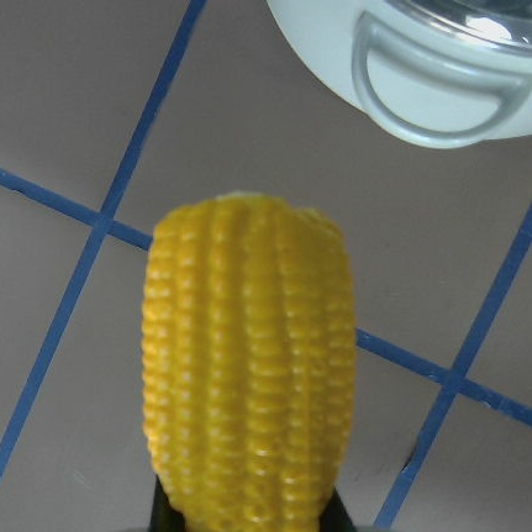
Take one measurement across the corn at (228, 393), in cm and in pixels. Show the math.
Physical size: about 5.0 cm
Edges: (143, 393), (351, 393)
Size in the image = 351 - 143 = 208 px
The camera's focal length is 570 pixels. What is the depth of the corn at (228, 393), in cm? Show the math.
Depth = focal length * physical size / size in the image = 570 * 5.0 / 208 = 13.7 cm
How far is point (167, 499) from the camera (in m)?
0.14
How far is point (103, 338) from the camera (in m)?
0.37
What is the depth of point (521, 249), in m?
0.34
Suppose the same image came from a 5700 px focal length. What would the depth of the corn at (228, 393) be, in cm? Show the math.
Depth = focal length * physical size / size in the image = 5700 * 5.0 / 208 = 137.0 cm
